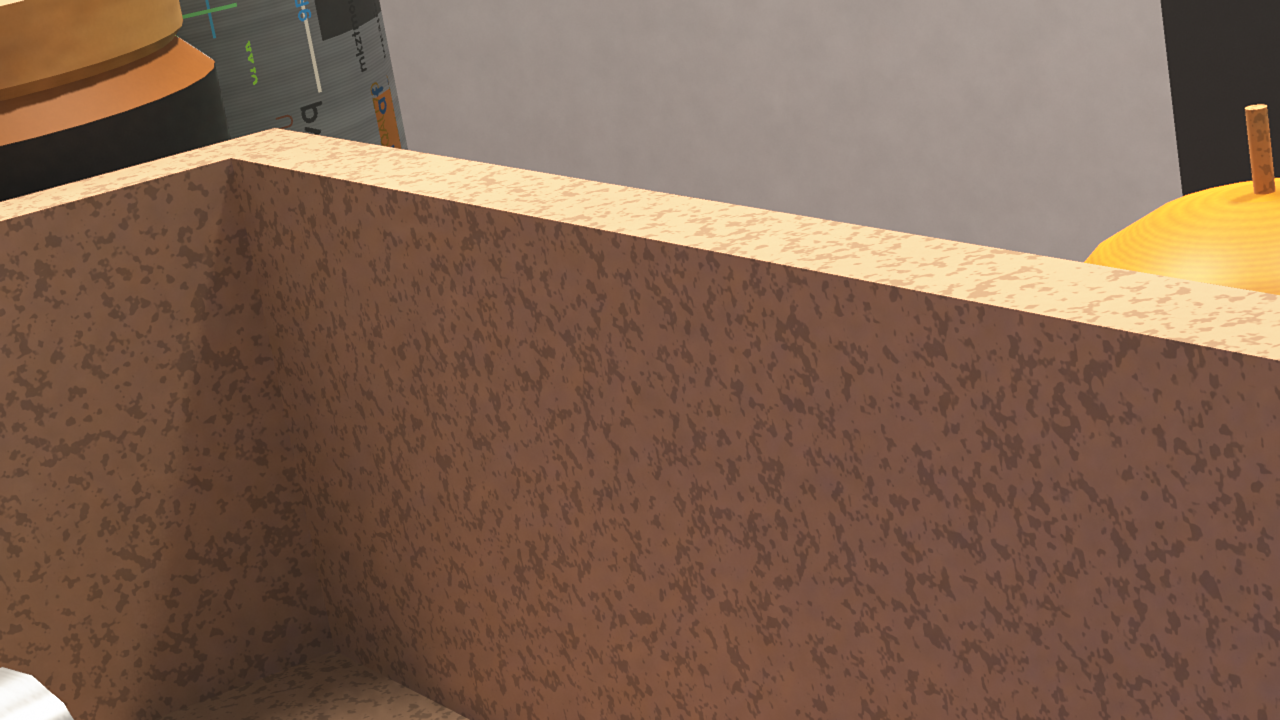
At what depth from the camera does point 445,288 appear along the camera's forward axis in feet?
1.062

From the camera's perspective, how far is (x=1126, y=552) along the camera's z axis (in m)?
0.231

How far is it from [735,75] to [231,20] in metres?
3.419

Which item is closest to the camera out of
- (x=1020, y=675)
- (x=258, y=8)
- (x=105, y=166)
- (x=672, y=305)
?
(x=1020, y=675)

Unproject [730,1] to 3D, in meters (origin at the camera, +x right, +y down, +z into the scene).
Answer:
(0.127, -0.502, 3.816)

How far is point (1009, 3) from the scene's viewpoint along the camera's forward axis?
3.547 metres

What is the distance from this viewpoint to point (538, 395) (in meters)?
0.312

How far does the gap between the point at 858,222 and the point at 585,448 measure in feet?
11.541

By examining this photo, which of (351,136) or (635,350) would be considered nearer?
(635,350)

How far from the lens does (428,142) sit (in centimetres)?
425.3

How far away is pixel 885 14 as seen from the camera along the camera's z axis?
12.032ft

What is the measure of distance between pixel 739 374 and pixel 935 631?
0.112ft

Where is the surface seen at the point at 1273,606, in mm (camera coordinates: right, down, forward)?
(50, 20, 217)

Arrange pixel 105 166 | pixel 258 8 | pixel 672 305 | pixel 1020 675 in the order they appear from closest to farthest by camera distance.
pixel 1020 675 → pixel 672 305 → pixel 105 166 → pixel 258 8

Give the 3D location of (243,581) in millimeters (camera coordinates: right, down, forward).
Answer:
(-55, 31, 376)

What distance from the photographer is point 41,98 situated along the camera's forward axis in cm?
37.7

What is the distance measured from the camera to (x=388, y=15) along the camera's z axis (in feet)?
13.842

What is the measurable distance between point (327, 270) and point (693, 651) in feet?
0.269

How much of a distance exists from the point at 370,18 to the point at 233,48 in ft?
0.116

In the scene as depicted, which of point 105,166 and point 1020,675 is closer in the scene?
point 1020,675

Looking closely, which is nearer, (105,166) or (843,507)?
(843,507)

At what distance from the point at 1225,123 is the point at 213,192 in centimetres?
49.2

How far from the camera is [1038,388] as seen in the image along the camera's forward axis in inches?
9.22
